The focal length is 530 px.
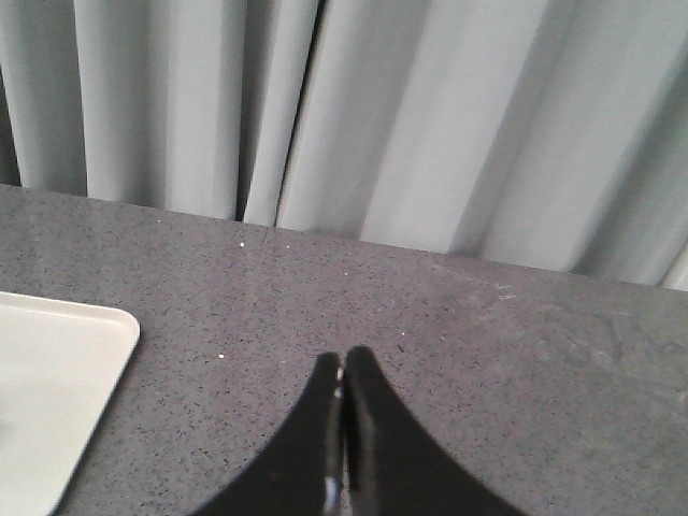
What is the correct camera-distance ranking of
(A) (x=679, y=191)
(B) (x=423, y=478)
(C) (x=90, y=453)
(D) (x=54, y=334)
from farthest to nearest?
1. (A) (x=679, y=191)
2. (D) (x=54, y=334)
3. (C) (x=90, y=453)
4. (B) (x=423, y=478)

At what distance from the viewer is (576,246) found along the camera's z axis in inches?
27.76

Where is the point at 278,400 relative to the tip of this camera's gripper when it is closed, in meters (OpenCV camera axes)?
(-0.057, 0.104, 0.351)

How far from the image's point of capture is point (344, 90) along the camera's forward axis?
592mm

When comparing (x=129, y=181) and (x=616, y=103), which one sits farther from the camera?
(x=129, y=181)

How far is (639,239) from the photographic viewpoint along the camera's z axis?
0.72 m

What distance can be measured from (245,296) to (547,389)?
0.33 meters

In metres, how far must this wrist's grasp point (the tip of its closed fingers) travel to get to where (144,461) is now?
0.35

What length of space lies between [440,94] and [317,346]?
0.32 m

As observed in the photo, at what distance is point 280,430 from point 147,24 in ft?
2.00

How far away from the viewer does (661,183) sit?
671mm

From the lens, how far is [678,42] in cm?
56.0

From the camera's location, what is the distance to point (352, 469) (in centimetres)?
9.2

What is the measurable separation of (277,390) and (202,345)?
87 mm

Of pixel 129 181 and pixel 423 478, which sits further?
pixel 129 181

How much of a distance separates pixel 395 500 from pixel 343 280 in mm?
563

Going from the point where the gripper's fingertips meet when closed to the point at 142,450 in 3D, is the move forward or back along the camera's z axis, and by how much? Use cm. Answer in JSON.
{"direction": "forward", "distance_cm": 29.0}

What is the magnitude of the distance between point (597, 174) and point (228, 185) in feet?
1.49

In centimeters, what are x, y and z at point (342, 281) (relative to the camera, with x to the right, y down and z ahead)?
(0.2, 4.2, 62.3)

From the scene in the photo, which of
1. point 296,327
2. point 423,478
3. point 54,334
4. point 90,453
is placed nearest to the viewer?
point 423,478

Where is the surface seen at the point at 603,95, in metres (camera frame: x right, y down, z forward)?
(0.298, -0.171, 0.605)

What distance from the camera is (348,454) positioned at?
0.10 meters

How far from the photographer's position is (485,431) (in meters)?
0.48

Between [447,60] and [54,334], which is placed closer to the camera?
[54,334]

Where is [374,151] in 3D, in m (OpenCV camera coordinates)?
(0.043, -0.120, 0.667)

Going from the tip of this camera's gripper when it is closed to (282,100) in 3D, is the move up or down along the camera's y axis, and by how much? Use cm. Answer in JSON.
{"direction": "up", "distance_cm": 19.4}

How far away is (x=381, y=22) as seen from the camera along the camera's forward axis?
56.2 centimetres
